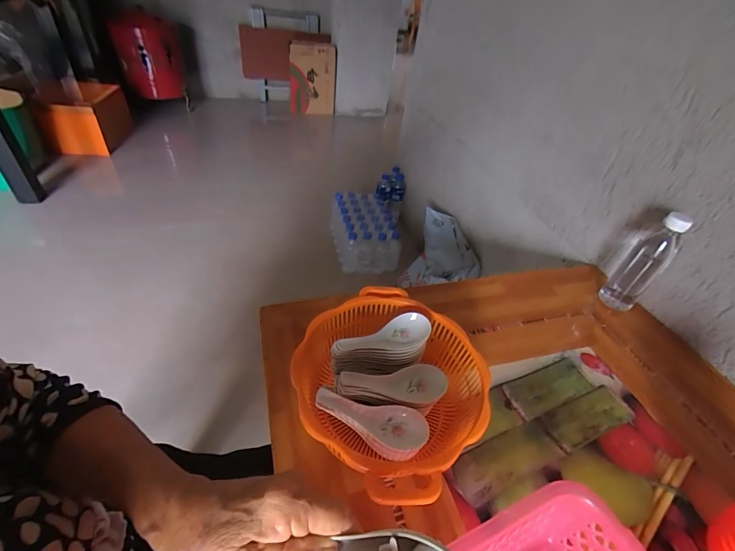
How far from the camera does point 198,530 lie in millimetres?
198

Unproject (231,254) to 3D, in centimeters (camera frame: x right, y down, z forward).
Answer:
(-61.7, -9.6, 160.0)

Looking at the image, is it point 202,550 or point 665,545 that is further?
point 665,545

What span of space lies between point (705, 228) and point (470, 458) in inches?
20.62

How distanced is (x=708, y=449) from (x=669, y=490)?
0.101 meters

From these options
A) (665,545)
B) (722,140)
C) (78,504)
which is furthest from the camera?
(722,140)

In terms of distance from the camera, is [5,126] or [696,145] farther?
[5,126]

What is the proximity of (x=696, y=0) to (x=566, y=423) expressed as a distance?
66.5 centimetres

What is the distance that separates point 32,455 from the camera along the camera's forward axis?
253 mm

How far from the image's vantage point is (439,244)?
3.804 ft

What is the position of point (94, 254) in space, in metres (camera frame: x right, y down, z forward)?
(-1.273, -0.097, 1.651)

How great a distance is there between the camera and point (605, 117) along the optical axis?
2.289ft

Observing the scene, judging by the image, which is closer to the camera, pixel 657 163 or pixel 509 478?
pixel 509 478

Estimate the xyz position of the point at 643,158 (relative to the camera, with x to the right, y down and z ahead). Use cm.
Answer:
(48.9, -20.7, 62.6)

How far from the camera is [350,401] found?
0.384 meters

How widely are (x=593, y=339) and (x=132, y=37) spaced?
2.809m

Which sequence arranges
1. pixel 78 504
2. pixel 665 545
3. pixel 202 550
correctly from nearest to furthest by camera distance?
1. pixel 202 550
2. pixel 78 504
3. pixel 665 545

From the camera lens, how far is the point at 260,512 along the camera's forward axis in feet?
0.655

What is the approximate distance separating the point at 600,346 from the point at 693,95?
0.415 meters

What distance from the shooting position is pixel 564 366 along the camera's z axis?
0.535 m

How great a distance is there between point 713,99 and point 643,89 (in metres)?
0.112

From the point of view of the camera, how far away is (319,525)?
208 mm

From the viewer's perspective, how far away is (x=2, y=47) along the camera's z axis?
1.775 meters
